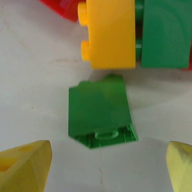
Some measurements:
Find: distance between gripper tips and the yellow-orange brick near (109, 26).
The gap is 6.4 centimeters.
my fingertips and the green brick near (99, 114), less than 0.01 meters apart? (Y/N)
N
